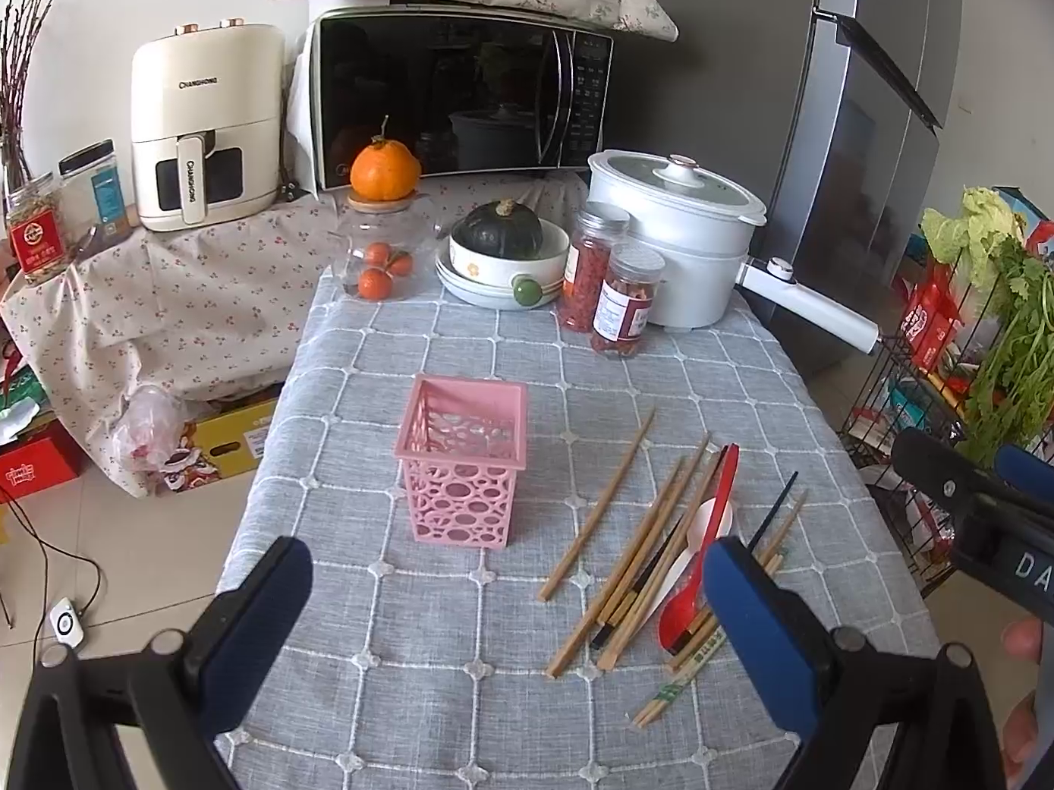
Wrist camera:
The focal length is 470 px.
In reality, the green squash is 10.0 cm wide.
The estimated width of the pink basket is 7.3 cm.
The true length of the pink basket, not its pixel size, is 11.7 cm.
The camera's distance to the pink basket comes out to 28.8 cm.
Looking at the green squash and the red spoon, the camera sits closer to the red spoon.
